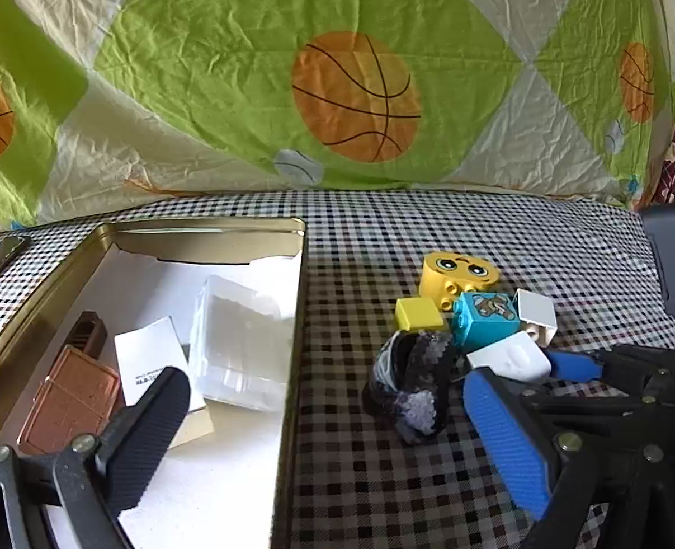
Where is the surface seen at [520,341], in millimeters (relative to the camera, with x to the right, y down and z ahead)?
(113, 41, 186)

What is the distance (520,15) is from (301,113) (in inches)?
12.95

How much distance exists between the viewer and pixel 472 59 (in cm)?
33.8

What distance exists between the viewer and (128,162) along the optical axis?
35.1 centimetres

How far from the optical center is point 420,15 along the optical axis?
0.980 feet

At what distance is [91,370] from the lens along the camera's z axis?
15.2 cm

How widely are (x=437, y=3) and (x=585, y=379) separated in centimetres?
40.0

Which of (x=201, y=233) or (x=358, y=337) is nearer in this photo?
(x=358, y=337)

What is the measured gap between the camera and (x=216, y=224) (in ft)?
0.889

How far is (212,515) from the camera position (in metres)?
0.122

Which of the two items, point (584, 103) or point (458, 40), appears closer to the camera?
point (458, 40)

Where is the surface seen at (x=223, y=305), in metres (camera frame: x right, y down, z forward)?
(-0.065, 0.018, 0.187)

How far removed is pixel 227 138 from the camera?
0.364 metres

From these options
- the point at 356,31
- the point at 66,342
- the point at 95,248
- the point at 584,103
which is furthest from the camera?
the point at 584,103

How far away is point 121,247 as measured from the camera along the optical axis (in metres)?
0.276

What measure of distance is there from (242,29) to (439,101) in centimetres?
24.2

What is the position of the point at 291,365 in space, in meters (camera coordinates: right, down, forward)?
(-0.020, 0.040, 0.147)

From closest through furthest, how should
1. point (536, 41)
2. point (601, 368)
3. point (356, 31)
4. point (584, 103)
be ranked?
point (601, 368)
point (356, 31)
point (536, 41)
point (584, 103)

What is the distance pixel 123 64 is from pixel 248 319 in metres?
0.327

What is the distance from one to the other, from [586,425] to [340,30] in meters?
0.388

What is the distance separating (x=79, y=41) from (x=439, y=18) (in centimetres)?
41.9

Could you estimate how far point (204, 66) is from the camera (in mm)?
295

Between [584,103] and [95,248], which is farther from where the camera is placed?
[584,103]
